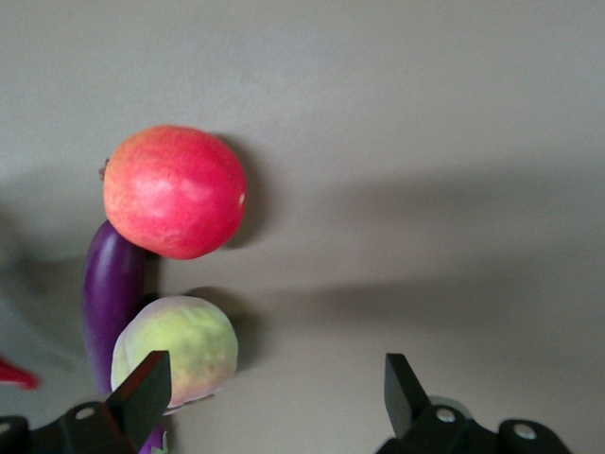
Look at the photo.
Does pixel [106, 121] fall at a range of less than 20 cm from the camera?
No.
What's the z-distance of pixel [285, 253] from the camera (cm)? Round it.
Around 25 cm.
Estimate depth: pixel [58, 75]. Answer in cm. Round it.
Around 25 cm.
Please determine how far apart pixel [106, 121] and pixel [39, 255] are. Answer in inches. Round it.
Around 5 in.
